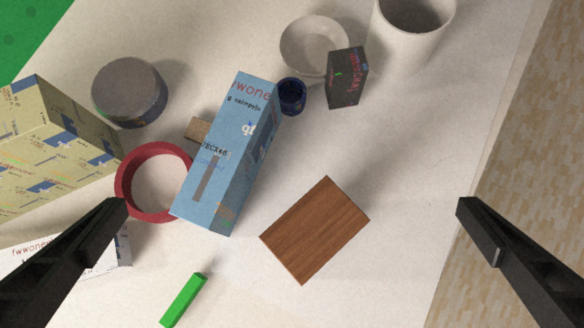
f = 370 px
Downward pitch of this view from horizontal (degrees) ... 74
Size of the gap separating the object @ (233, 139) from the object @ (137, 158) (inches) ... 0.5
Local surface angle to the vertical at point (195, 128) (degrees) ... 90
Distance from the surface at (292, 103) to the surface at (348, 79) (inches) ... 2.8
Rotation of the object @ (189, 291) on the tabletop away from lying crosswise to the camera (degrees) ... 56
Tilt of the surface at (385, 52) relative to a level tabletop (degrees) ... 89
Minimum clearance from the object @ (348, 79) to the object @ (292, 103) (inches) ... 1.0
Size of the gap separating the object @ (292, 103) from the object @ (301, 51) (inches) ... 0.5
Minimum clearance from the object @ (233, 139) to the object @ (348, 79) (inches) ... 2.3
